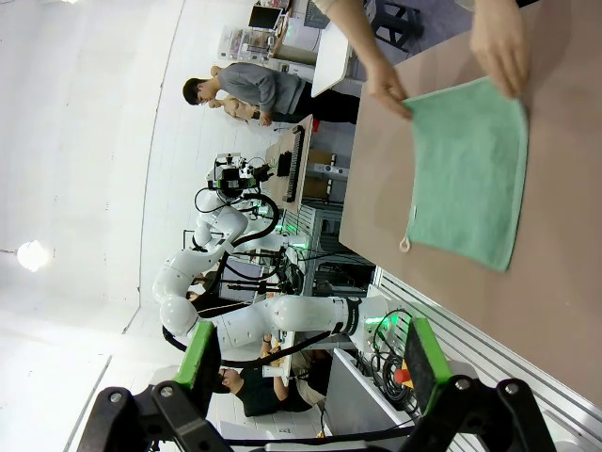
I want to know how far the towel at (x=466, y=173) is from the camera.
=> 0.61 m
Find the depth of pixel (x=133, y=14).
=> 4.17 m
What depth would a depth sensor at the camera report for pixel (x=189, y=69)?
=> 4.57 m
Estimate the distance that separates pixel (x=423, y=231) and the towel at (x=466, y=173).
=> 0.17 m
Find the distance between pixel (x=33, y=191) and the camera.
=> 4.13 m
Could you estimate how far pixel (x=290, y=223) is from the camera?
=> 2.58 m
